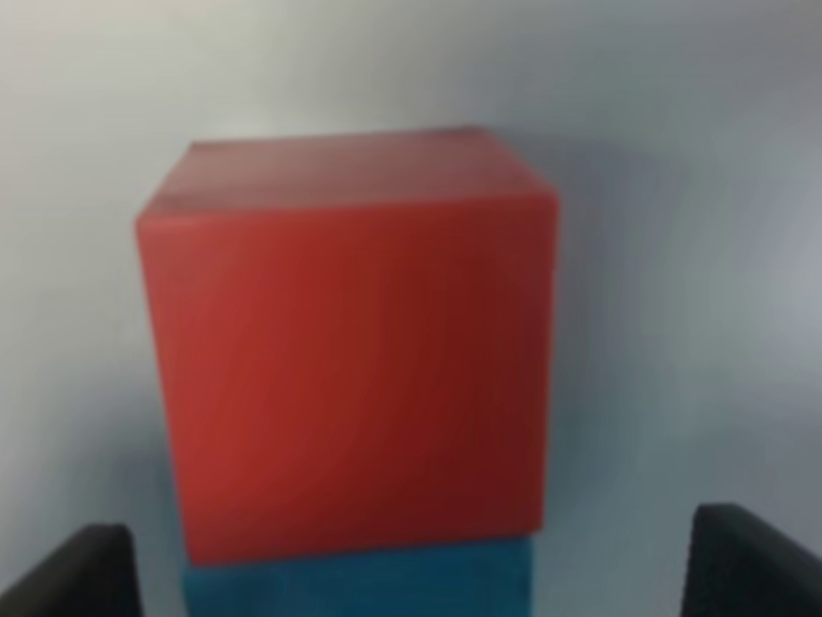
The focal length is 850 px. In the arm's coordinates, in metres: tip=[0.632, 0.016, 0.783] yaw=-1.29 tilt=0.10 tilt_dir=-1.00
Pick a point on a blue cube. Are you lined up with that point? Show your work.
Blue cube: pixel (360, 612)
Going straight down, the gripper lands at: (393, 551)
Offset right in the image ≈ -0.007 m
Offset up in the image ≈ 0.006 m (as if seen from straight overhead; perspective puts the point's pixel below the landing spot)
Image right, in the arm's axes = (cos(yaw), sin(yaw)) = (cos(-1.29), sin(-1.29)) = (0.277, -0.961)
Image up, in the arm's axes = (-sin(yaw), cos(yaw)) = (0.961, 0.277)
Move = offset right × image right + offset up × image up = -0.007 × (0.277, -0.961) + 0.006 × (0.961, 0.277) = (0.004, 0.008) m
New position = tip + move = (0.632, 0.016) + (0.004, 0.008) = (0.636, 0.024) m
Length of the move = √(0.004² + 0.008²) = 0.009 m
Lined up (within 0.02 m)? 0.009 < 0.02, so yes
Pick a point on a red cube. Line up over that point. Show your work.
Red cube: pixel (346, 339)
Going straight down, the gripper lands at: (393, 551)
Offset right in the image ≈ -0.009 m
Offset up in the image ≈ 0.039 m
Image right, in the arm's axes = (cos(yaw), sin(yaw)) = (cos(-1.29), sin(-1.29)) = (0.277, -0.961)
Image up, in the arm's axes = (-sin(yaw), cos(yaw)) = (0.961, 0.277)
Move = offset right × image right + offset up × image up = -0.009 × (0.277, -0.961) + 0.039 × (0.961, 0.277) = (0.035, 0.019) m
New position = tip + move = (0.632, 0.016) + (0.035, 0.019) = (0.667, 0.035) m
Length of the move = √(0.035² + 0.019²) = 0.040 m
Lined up before the move (within 0.02 m)? 0.040 ≥ 0.02, so no
